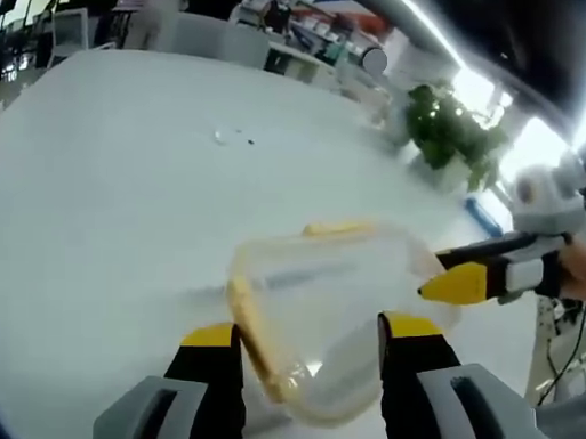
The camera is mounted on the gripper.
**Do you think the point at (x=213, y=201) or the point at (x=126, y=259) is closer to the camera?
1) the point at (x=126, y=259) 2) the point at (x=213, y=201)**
1) the point at (x=126, y=259)

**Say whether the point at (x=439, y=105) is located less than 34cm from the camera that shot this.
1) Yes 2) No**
2) No

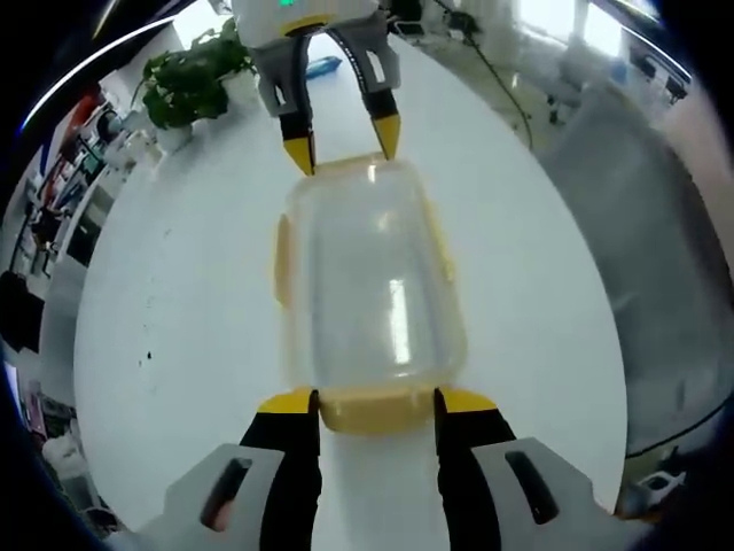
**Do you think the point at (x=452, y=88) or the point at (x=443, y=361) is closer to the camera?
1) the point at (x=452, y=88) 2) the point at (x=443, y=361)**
2) the point at (x=443, y=361)

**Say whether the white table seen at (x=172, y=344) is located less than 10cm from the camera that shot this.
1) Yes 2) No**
2) No

